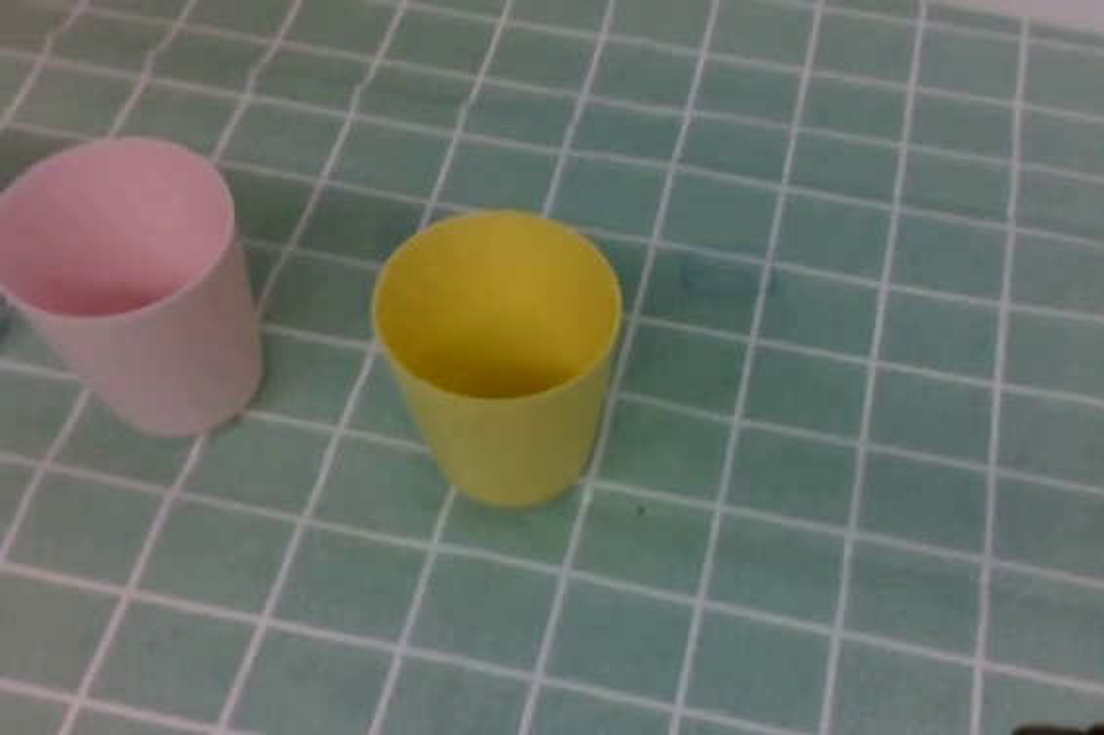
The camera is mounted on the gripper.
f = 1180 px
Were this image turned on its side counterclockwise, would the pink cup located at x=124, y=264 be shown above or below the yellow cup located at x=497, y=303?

below

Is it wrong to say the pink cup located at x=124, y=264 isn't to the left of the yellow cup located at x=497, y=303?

yes

